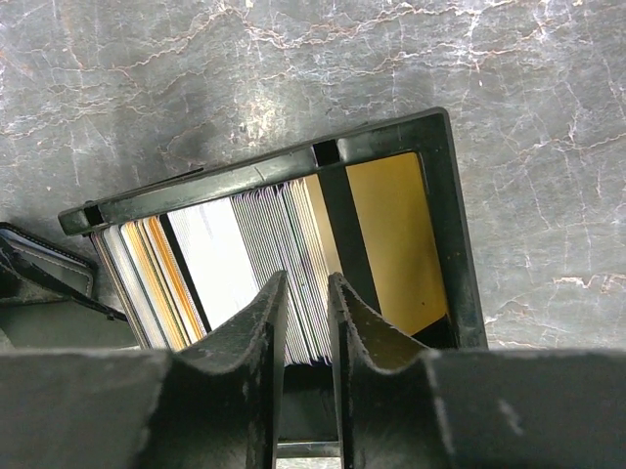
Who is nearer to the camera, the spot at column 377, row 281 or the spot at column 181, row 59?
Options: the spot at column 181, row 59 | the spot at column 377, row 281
the spot at column 377, row 281
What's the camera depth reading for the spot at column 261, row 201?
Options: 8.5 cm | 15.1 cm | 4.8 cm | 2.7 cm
15.1 cm
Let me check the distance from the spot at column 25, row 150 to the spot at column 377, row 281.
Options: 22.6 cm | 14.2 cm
22.6 cm
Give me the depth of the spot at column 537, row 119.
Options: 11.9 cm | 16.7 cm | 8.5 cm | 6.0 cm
16.7 cm
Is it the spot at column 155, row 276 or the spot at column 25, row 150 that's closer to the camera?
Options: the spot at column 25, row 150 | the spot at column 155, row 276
the spot at column 155, row 276
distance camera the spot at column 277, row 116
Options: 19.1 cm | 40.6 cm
19.1 cm
